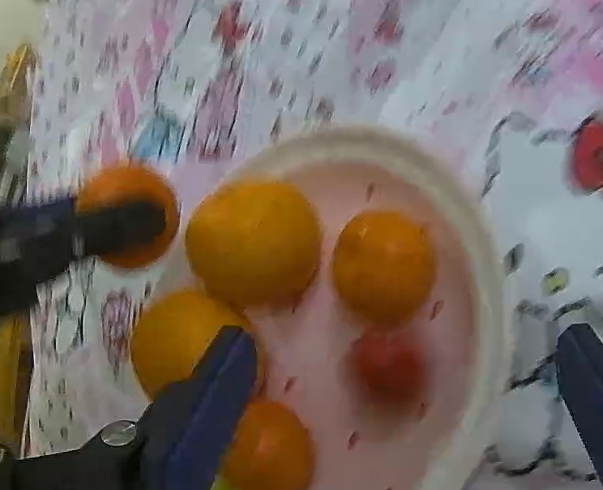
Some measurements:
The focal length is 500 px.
- Would point <242, 165> be farther from the viewpoint than the mandarin located at <131, 182>?
1) Yes
2) No
- 1) Yes
- Quick one: depth of the large orange located at <252, 240>?
1) 99 millimetres
2) 205 millimetres
- 2) 205 millimetres
- For this image, determine the depth of the plate located at <481, 247>.
1) 89 millimetres
2) 558 millimetres
3) 164 millimetres
4) 302 millimetres
- 3) 164 millimetres
- Point <584, 401> is how far from the camera?
1) 87 millimetres
2) 148 millimetres
- 1) 87 millimetres
